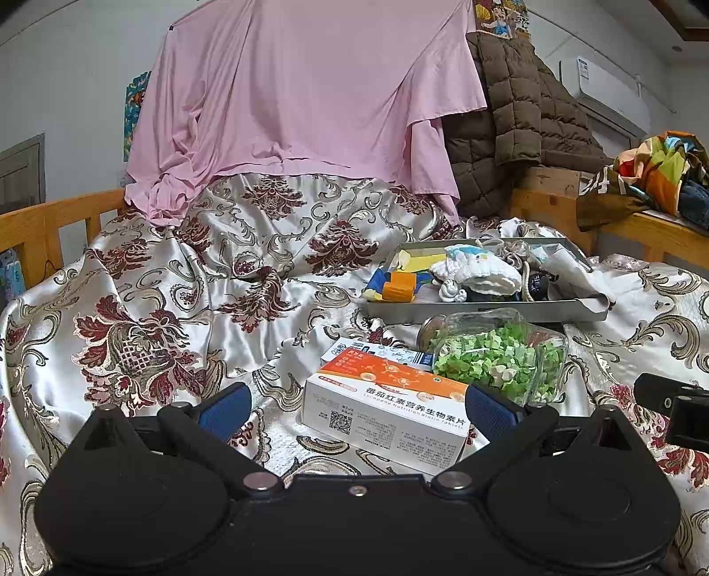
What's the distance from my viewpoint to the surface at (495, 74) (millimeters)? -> Depth: 736mm.
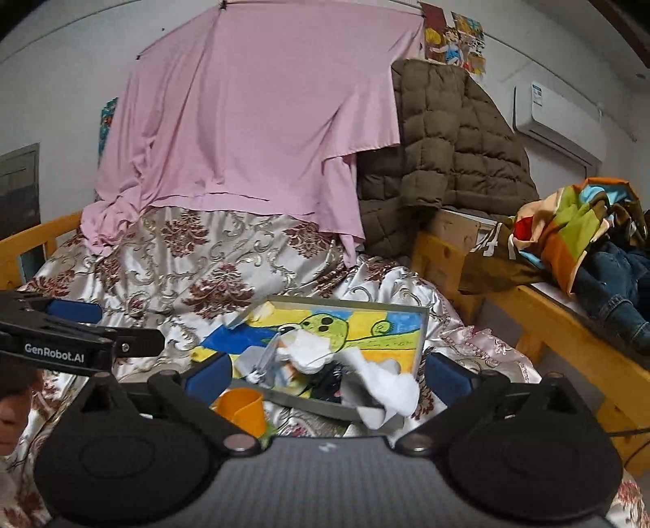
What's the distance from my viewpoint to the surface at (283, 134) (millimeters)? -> Depth: 1051mm.
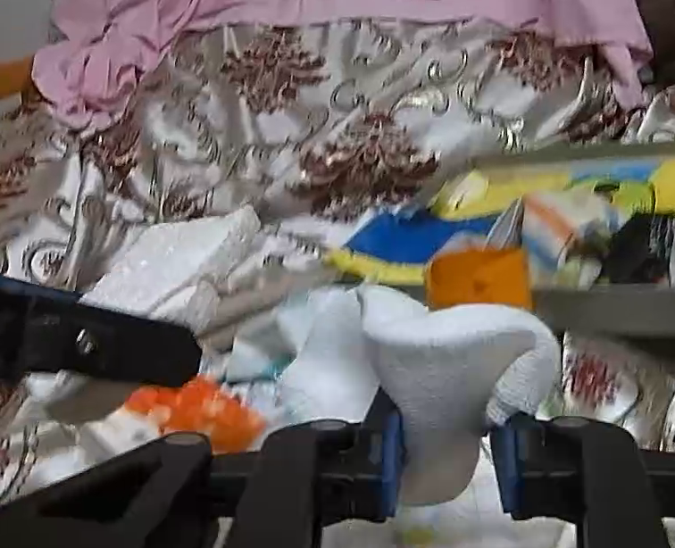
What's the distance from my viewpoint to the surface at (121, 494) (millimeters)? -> Depth: 84mm.
